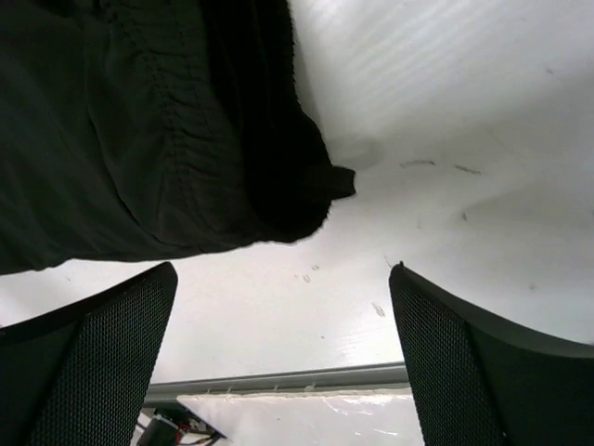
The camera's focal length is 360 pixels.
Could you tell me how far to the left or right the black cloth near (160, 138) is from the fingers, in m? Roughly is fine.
0.05 m left
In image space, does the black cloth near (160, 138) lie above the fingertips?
yes
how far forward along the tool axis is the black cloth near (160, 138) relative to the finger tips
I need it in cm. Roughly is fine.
about 5 cm
